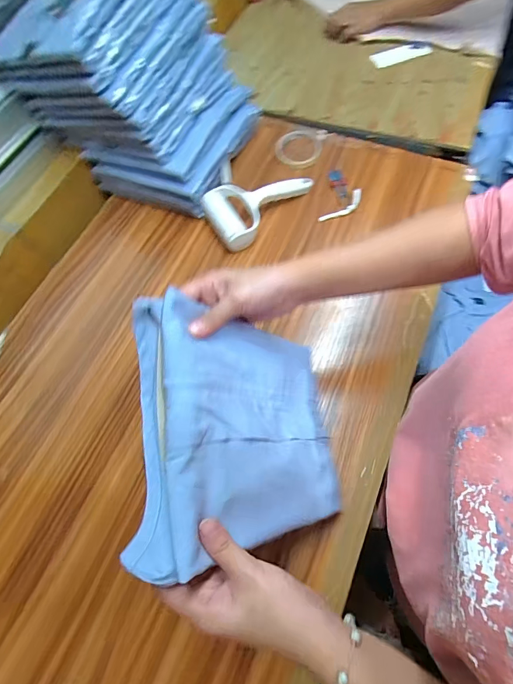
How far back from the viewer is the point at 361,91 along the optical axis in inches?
29.89

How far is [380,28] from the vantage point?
0.824 metres

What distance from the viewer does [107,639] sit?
433 mm

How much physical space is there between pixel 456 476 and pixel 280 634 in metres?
0.158

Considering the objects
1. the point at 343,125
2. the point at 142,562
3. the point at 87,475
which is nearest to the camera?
the point at 142,562

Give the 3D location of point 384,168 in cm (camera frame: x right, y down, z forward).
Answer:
(24.1, -32.4, 67.0)

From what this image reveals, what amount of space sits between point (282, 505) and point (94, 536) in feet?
0.920

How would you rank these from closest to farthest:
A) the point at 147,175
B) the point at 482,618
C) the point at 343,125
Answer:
the point at 482,618, the point at 147,175, the point at 343,125

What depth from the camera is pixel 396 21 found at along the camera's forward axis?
82.3cm

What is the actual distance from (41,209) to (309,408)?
0.539 m

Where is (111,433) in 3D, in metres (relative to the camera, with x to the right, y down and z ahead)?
(-0.197, 0.127, 0.528)

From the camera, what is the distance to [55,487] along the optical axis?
0.511 m

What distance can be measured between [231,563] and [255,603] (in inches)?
1.16

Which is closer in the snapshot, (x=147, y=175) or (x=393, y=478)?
(x=393, y=478)

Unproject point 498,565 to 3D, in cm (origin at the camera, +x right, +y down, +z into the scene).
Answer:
(12.9, 11.9, 18.6)

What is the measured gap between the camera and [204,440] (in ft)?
0.964

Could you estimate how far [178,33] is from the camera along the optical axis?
0.576 meters

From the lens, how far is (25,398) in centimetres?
55.9

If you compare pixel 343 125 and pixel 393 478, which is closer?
pixel 393 478

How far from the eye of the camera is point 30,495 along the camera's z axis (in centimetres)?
50.9

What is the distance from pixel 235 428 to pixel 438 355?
0.854 m

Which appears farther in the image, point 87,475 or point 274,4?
point 274,4

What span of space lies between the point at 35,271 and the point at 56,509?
1.250 ft
